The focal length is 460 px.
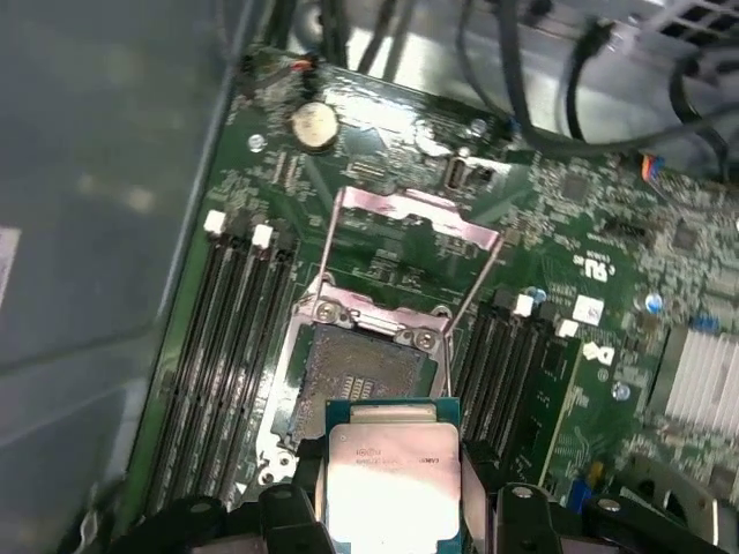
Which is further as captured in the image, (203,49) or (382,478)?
(203,49)

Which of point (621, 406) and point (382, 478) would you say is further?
point (621, 406)

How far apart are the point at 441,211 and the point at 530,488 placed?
3.64 inches

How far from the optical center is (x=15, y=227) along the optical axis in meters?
0.106

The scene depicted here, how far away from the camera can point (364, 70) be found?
0.738 feet

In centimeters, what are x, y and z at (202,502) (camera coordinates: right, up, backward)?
(-3.7, -4.9, -10.1)

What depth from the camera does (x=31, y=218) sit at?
0.110 metres

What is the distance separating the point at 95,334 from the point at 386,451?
10.5 cm

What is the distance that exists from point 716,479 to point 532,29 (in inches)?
9.49

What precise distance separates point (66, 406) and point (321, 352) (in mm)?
98

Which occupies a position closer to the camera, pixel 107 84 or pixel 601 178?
pixel 107 84

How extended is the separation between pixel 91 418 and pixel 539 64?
256mm

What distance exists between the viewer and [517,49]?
15.7 cm

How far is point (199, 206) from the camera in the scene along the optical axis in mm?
209

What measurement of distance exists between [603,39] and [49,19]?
23.1 centimetres

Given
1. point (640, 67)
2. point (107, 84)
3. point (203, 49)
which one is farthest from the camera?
point (640, 67)

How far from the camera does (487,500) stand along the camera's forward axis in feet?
0.352

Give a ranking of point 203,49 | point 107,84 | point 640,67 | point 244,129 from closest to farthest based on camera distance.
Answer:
point 107,84 < point 203,49 < point 244,129 < point 640,67

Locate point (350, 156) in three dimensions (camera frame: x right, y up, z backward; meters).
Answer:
(-0.009, 0.058, -0.211)

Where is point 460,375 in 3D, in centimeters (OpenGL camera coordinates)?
(4.3, -4.4, -21.4)

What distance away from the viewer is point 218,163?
0.209m

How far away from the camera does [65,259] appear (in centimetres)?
12.7

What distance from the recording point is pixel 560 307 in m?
0.216
